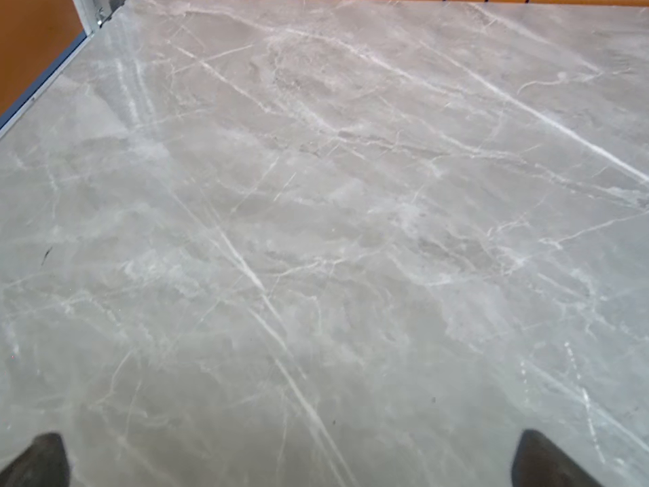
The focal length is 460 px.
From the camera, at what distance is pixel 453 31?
0.347 metres

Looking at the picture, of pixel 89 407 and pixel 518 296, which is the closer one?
pixel 89 407

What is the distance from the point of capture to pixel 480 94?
0.972 feet

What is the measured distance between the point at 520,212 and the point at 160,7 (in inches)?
13.15

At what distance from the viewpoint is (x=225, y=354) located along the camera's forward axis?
187 millimetres

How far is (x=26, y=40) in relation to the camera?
36.0cm

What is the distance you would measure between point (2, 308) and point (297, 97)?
198 mm

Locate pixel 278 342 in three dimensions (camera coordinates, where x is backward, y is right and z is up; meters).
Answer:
(-0.190, -0.020, -0.037)

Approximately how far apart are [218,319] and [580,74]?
0.915 ft

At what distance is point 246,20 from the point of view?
361mm

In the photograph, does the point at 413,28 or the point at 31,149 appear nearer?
the point at 31,149

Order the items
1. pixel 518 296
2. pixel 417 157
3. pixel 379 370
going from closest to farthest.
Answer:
pixel 379 370, pixel 518 296, pixel 417 157

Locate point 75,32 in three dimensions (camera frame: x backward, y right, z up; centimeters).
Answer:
(-41.6, -24.7, 19.5)

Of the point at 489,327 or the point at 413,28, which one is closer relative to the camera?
the point at 489,327

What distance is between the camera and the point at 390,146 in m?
0.264

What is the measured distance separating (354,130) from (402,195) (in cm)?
5.7

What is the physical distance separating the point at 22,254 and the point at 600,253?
27.4 cm

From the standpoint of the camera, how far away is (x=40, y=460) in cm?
8.4

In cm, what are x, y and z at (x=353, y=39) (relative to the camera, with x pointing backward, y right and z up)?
(-34.1, 2.1, 14.8)

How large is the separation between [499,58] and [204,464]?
300 millimetres

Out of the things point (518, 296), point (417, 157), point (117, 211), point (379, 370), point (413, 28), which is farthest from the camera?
point (413, 28)

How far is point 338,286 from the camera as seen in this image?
207 mm

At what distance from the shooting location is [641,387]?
18.2 cm
